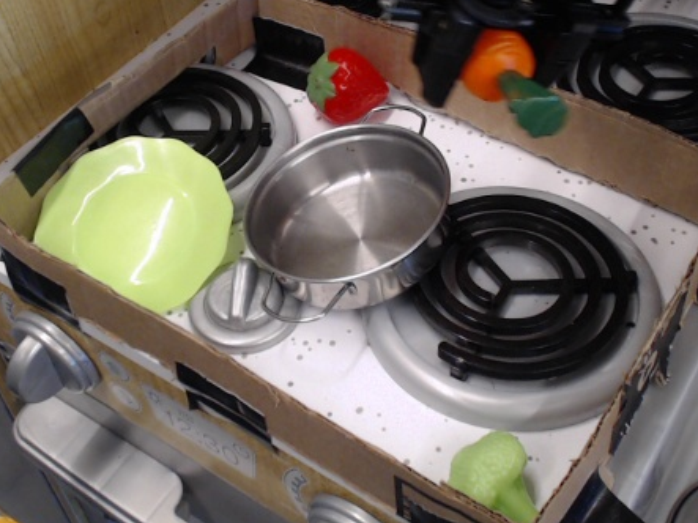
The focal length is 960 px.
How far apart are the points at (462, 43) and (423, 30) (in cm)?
3.0
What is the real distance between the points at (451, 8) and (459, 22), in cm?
0.6
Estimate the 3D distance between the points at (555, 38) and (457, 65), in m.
0.039
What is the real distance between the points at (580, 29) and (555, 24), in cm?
1.1
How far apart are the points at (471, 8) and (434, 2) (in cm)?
1.4
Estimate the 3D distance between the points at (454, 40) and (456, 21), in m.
0.010
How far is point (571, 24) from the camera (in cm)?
36.3
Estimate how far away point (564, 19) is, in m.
0.364
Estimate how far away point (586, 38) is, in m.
0.364
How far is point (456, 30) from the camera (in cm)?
34.9
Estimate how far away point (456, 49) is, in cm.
35.7
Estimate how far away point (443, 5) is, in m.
0.349
